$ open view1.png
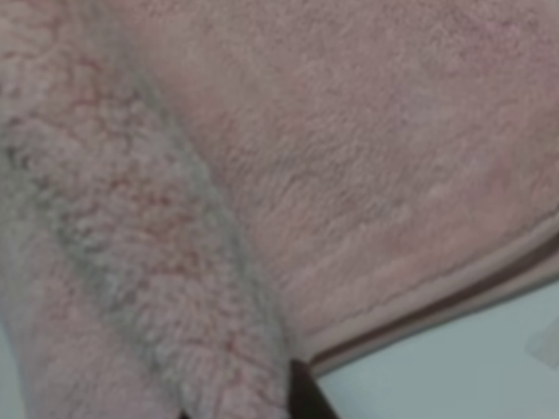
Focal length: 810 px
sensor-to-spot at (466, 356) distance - 0.24 meters
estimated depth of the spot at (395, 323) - 0.24 meters
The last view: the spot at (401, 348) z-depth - 0.24 meters
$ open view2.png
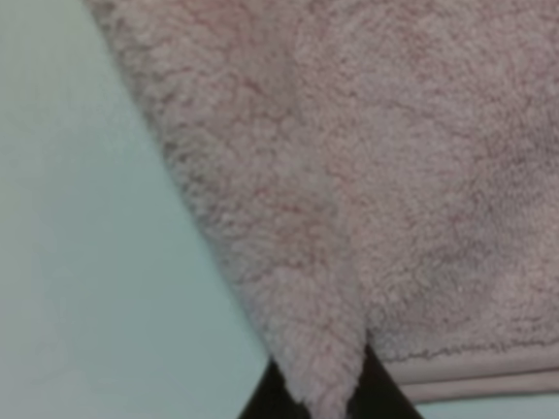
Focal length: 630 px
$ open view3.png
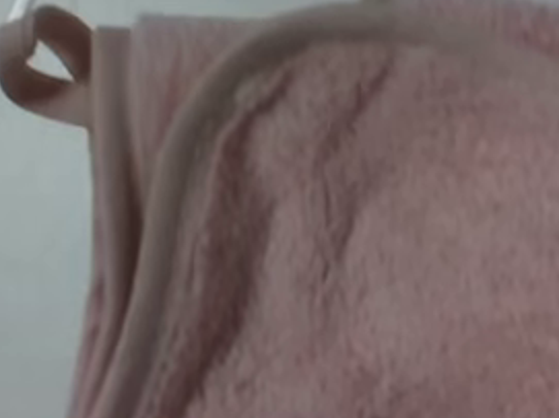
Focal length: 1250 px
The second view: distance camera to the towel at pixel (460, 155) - 0.11 meters
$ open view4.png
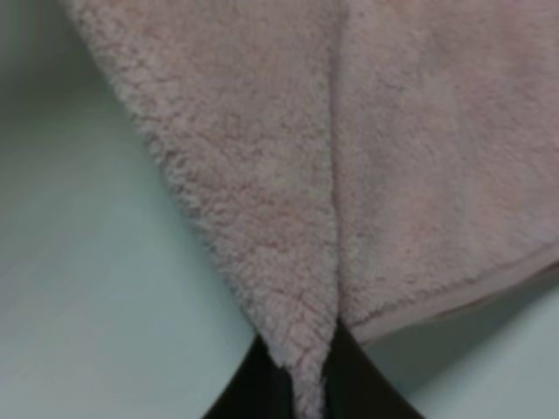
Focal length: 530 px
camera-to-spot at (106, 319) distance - 0.22 meters
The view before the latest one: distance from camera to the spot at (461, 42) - 0.18 meters
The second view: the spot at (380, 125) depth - 0.11 meters
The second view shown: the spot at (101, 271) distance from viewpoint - 0.13 meters
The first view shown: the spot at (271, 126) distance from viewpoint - 0.23 meters
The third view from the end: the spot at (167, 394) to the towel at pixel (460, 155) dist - 0.08 meters
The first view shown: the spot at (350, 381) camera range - 0.24 meters
